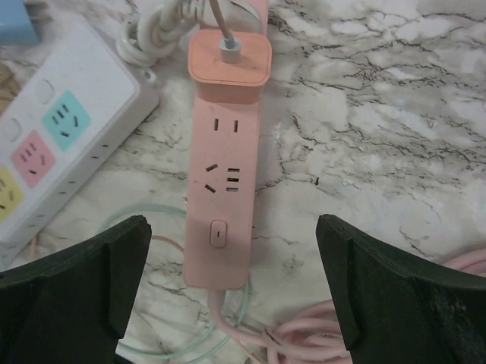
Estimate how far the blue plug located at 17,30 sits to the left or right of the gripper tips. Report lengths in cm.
17 cm left
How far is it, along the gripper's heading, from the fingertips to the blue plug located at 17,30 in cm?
Approximately 16 cm
